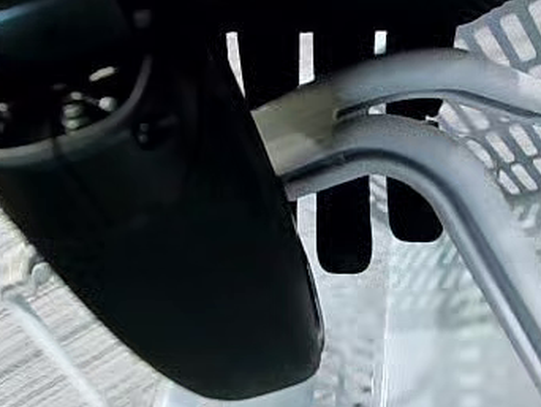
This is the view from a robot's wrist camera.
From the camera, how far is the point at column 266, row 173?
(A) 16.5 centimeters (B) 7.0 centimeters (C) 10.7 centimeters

(B) 7.0 centimeters

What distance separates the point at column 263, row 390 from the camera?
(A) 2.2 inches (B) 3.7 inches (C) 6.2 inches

(B) 3.7 inches

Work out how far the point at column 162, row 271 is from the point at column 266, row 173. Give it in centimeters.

2.0 centimeters

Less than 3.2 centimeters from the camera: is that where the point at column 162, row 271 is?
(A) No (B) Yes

(A) No

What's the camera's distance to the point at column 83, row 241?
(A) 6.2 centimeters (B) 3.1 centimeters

(A) 6.2 centimeters

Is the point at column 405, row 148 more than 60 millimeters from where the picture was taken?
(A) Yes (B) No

(A) Yes

